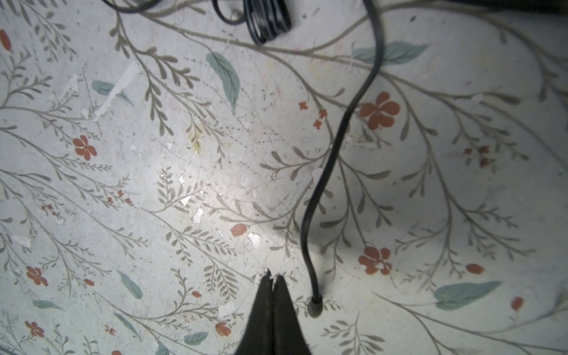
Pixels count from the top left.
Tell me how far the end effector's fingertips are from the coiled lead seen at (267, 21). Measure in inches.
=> That's about 4.2 inches.
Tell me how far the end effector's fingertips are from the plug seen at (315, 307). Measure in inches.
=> That's about 1.9 inches.
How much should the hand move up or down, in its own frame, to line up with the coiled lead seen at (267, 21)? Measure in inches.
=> It's 4.0 inches up in the gripper's frame.
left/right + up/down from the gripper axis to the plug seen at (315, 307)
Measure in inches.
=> The gripper should go 1.1 inches right and 1.5 inches down.
